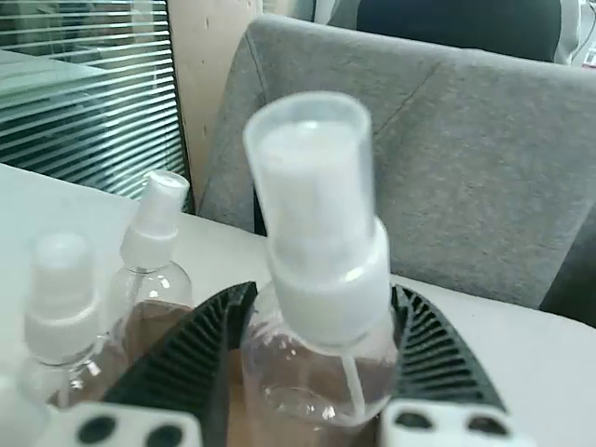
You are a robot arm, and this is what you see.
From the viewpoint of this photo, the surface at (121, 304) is 20.7 cm away.
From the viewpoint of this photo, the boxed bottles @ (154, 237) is 19.2 cm away.
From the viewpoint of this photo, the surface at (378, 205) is 39.6 cm away.
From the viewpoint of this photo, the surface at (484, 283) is 39.4 cm away.
